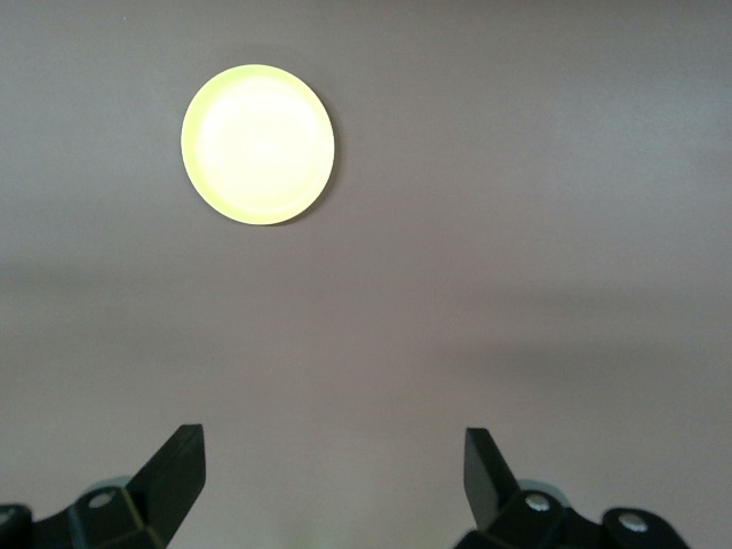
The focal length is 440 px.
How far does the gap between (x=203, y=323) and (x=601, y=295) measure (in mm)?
521

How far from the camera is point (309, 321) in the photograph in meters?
0.58

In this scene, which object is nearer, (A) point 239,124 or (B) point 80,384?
(A) point 239,124

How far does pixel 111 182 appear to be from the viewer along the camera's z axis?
562 mm

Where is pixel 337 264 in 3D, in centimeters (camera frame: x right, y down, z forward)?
(-4.0, -1.5, 57.0)

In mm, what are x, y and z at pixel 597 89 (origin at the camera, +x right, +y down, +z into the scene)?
(269, -220, 517)

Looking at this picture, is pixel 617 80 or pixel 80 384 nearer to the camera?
pixel 617 80

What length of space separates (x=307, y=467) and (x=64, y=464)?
0.36 metres

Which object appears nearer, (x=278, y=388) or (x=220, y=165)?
(x=220, y=165)

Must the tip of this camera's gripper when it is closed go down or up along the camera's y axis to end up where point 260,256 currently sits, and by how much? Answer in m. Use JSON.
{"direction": "up", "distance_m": 0.085}

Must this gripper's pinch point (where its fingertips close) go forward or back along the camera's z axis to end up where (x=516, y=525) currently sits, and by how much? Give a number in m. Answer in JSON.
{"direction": "back", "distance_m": 0.067}

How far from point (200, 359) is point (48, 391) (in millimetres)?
230

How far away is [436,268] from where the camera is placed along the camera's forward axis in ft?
1.85

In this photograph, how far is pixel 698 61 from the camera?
1.662 feet

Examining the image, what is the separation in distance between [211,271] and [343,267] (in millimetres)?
175

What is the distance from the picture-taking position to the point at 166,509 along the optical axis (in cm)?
12.1

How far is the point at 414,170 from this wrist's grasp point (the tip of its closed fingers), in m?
0.43

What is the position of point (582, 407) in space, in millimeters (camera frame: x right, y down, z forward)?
(286, 176, 588)

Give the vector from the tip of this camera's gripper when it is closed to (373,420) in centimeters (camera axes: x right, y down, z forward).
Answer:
(1.7, 13.8, 44.2)

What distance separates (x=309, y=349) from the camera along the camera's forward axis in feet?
1.94

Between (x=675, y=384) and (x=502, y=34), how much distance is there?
1.628 feet

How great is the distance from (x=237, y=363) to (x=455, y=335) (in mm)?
296

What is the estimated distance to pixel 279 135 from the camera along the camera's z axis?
0.54 m

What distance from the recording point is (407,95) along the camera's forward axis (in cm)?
52.8

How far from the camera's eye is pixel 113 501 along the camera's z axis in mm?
106
